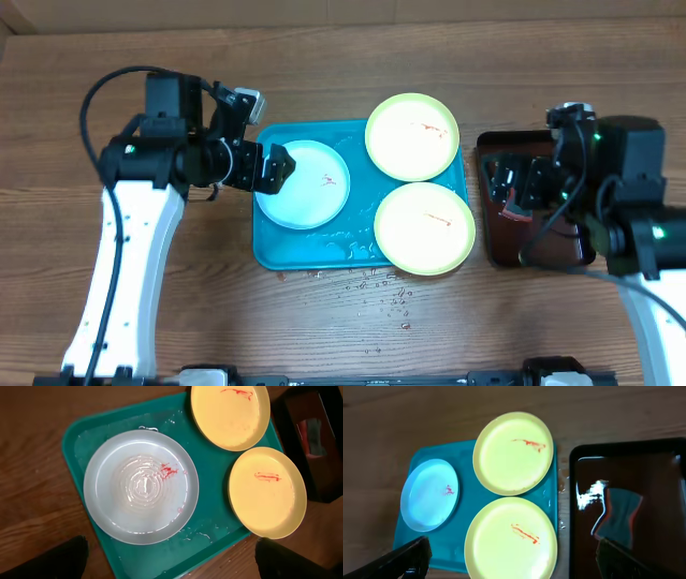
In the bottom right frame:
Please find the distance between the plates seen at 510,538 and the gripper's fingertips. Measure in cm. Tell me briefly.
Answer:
About 26.0 centimeters straight-line.
